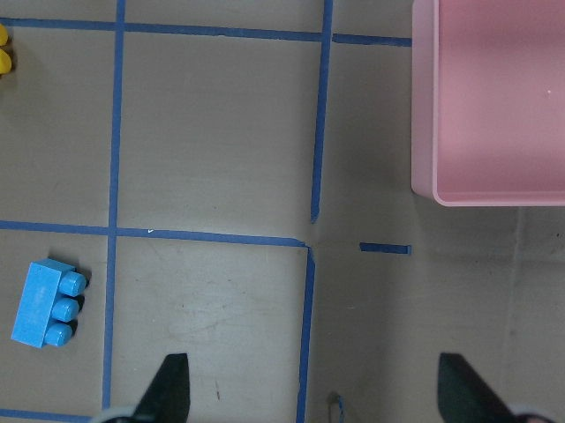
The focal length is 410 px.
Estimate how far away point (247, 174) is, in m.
0.482
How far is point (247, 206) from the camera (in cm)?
48.5
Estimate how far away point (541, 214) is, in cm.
47.5
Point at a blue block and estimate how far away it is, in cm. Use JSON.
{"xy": [48, 306], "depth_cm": 46.6}
